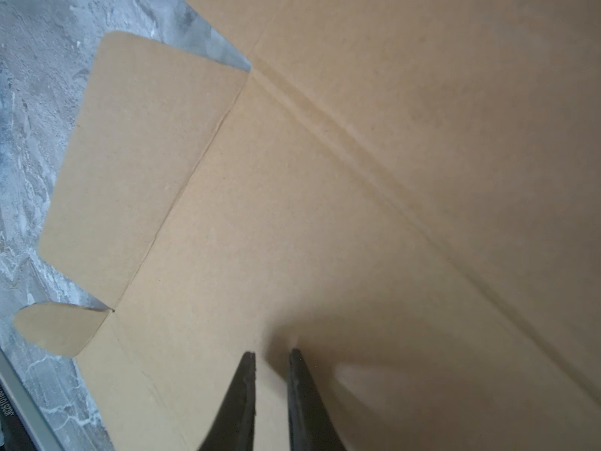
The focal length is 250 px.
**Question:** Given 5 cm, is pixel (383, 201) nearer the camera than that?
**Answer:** no

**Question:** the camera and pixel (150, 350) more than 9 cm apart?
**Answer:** yes

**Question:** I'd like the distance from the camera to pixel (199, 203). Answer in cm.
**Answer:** around 10.9 cm

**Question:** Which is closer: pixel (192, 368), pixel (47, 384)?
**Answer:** pixel (192, 368)

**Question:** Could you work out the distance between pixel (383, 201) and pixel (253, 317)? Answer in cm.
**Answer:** around 6.5 cm

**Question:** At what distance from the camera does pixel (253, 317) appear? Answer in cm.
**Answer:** around 10.3 cm

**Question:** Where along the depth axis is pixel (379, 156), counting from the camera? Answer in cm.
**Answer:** around 8.1 cm

